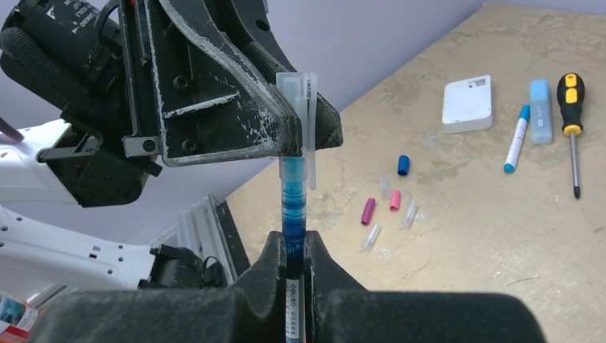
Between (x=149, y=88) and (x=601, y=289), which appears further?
(x=601, y=289)

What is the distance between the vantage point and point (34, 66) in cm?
21.1

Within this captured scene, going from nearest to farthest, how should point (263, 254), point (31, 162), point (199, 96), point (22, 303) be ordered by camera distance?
point (263, 254)
point (199, 96)
point (31, 162)
point (22, 303)

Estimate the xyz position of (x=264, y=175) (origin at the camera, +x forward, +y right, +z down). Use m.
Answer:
(0.715, -0.079, 0.009)

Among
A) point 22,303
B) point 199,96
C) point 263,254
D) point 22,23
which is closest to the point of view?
point 263,254

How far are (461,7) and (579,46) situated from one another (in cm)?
27.7

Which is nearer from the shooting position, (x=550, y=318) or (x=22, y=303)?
(x=550, y=318)

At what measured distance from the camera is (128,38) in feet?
0.554

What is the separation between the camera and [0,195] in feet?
0.968

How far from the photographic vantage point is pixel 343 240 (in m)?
0.514

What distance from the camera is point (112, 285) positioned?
0.400 metres

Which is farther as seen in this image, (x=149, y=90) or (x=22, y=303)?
(x=22, y=303)

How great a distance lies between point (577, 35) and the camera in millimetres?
562

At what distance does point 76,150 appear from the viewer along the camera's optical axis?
26.4 centimetres

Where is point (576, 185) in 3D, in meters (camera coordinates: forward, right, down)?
(0.400, 0.315, 0.016)

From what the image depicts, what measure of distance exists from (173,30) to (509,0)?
0.776 meters

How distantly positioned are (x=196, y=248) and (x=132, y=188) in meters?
0.405

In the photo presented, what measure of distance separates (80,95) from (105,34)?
0.045 meters

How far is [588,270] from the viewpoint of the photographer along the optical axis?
0.345 metres

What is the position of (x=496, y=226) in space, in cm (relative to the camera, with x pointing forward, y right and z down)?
(41.9, 23.3, 6.7)

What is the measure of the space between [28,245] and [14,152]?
15.2cm

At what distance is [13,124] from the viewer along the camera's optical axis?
54.7 centimetres

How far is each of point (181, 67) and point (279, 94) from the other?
0.065m
